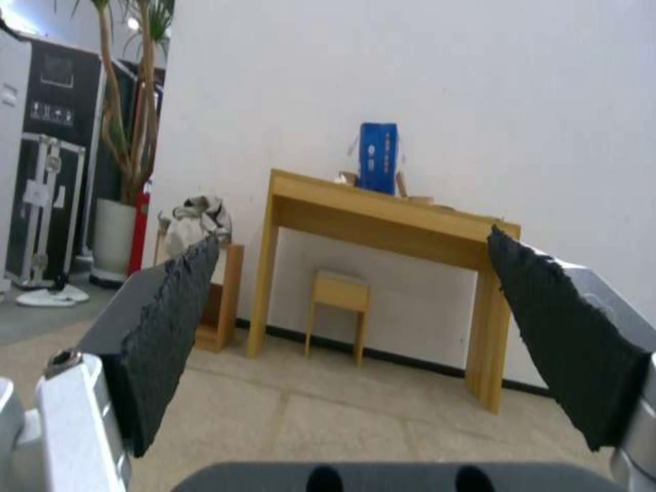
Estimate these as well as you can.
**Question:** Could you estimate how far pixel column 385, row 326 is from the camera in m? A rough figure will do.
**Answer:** 2.3m

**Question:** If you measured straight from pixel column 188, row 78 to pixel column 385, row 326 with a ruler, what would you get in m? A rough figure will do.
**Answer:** 1.9m

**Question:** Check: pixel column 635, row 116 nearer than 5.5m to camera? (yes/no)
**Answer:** Yes

